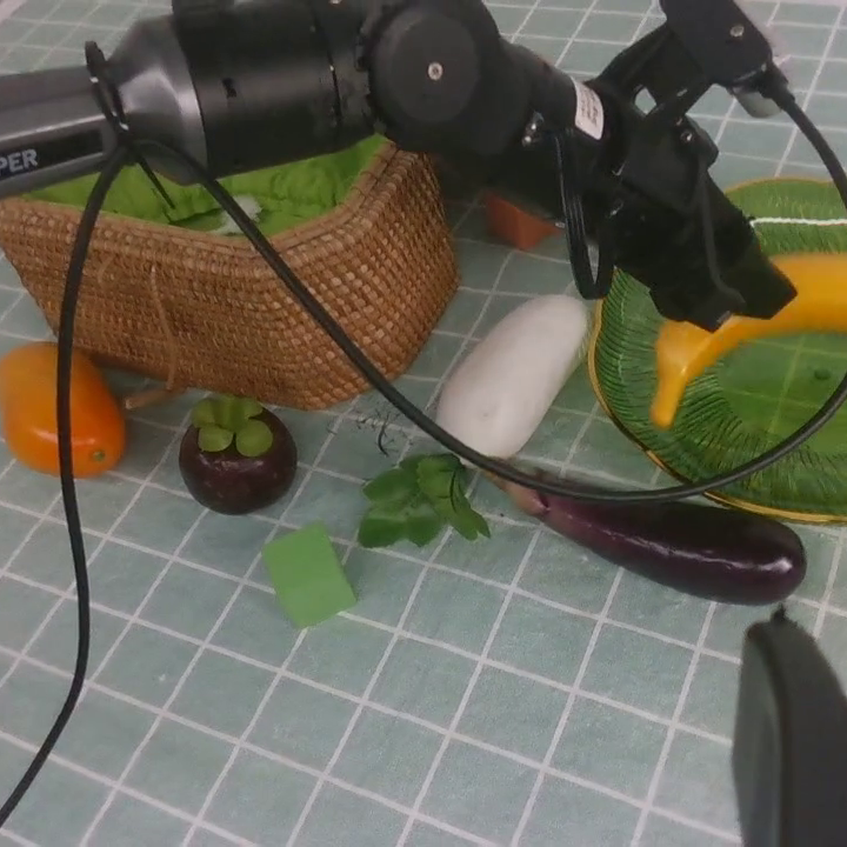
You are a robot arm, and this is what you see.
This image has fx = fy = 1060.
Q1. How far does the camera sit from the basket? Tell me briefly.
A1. Approximately 62 cm.

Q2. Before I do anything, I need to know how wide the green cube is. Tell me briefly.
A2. About 3 cm.

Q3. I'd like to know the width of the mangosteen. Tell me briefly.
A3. That'd be about 6 cm.

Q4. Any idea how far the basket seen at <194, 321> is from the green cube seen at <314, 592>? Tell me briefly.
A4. Close to 18 cm.

